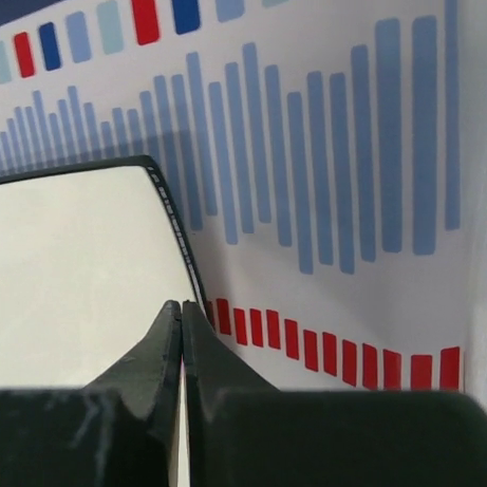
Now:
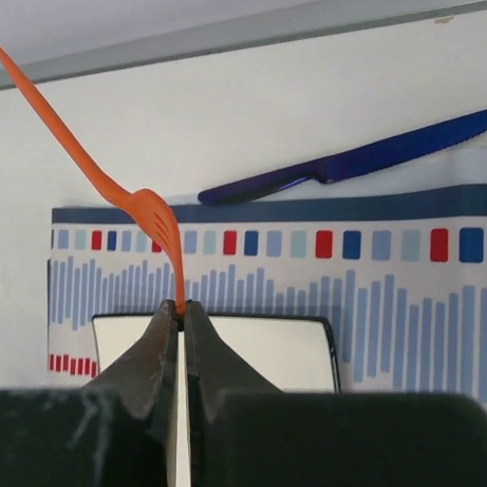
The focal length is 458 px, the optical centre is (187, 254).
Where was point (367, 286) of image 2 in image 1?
[219, 77]
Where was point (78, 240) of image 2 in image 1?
out of view
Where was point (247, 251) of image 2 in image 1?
[49, 63]
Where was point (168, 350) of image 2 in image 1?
on the gripper
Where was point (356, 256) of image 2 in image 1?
[195, 23]
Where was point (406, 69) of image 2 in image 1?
out of view
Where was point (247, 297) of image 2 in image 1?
[67, 140]
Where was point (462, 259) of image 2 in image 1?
out of view
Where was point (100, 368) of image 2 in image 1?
out of view
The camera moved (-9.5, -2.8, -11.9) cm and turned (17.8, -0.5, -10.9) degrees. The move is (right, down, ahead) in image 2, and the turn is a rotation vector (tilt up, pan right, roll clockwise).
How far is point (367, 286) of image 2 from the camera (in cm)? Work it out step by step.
Match in image 1: (219, 77)
Lens distortion: small
Corrected for the turn = (219, 77) rotated by (-17.8, 0.5, 10.9) degrees = (239, 235)
Disparity in x = 239 - 367 = -128 px
Pixels from centre = 239 - 187 = 52 px
Depth = (focal length * move right - pixels from centre * move ahead) / disparity = (458 * (-9.5) - 52 * (-11.9)) / (-128) = (-4351 - (-618.8)) / (-128) = -3732.2 / (-128) = 29.2 cm
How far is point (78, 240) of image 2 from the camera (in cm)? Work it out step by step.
Match in image 1: out of view, so can't triangulate
Depth ~ 44.7 cm
